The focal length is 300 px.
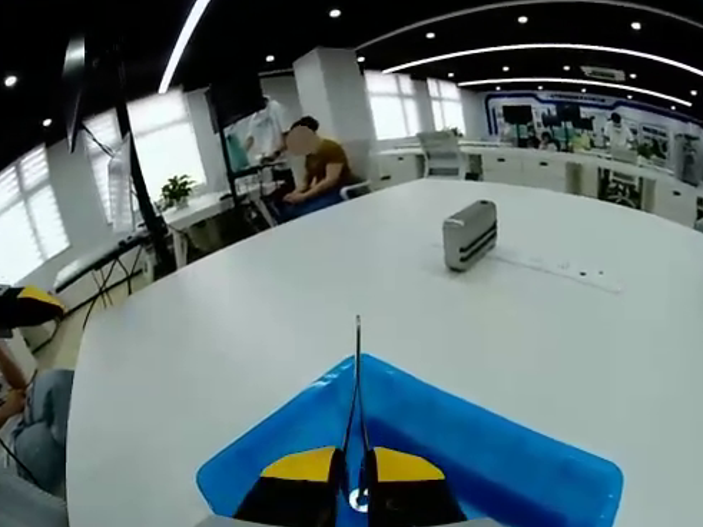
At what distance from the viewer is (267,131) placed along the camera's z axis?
2209 millimetres

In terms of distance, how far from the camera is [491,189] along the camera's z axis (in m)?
0.809

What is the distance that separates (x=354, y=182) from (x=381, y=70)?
4.155 metres

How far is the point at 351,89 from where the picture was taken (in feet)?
11.916

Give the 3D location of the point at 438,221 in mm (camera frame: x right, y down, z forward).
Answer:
(171, -85, 575)

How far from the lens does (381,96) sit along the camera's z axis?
196.99 inches

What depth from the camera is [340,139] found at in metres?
3.714

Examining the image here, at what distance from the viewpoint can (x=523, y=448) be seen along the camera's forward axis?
102mm

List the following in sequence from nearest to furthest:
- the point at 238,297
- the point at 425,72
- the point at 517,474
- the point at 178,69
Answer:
1. the point at 517,474
2. the point at 238,297
3. the point at 178,69
4. the point at 425,72

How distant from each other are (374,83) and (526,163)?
3.851 meters

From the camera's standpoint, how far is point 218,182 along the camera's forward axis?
13.269 feet

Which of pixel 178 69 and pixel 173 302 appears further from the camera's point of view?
pixel 178 69

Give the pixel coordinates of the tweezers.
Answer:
(358, 368)

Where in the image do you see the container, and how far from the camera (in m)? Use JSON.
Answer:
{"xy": [506, 453], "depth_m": 0.109}

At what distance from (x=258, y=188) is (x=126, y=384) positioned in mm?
2002

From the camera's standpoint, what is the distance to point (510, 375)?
19.8cm

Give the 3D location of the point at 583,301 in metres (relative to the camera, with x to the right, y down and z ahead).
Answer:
(0.256, 0.033, 0.261)

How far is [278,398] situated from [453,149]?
2795 millimetres

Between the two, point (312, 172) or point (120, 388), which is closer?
point (120, 388)
